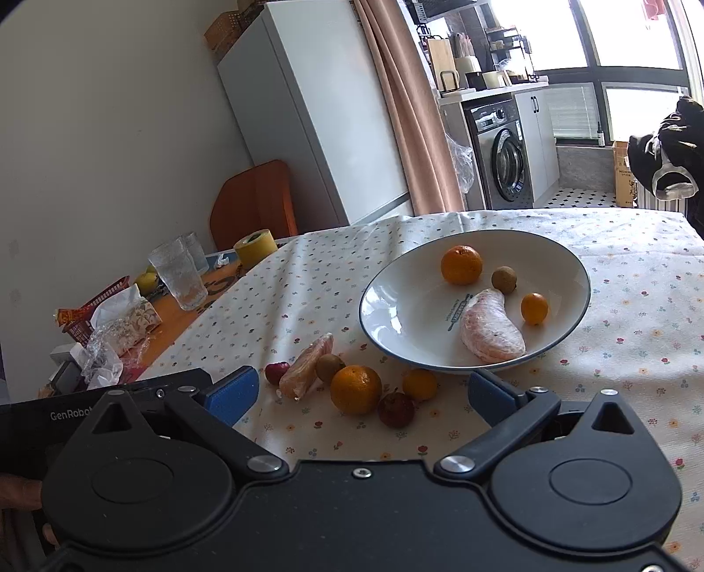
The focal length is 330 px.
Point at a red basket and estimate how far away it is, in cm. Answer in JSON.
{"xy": [82, 332], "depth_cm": 55.0}
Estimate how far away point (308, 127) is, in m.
0.948
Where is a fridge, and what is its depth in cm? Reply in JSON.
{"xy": [317, 115], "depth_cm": 92.8}
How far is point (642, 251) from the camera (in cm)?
26.2
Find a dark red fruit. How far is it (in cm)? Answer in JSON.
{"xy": [396, 409], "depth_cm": 21.2}
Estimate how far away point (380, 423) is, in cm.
22.3
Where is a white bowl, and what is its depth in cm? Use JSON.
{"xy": [383, 317], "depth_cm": 29.3}
